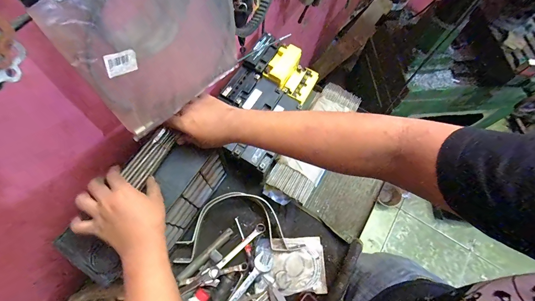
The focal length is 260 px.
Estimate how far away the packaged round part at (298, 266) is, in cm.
62.2
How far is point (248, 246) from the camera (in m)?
0.64
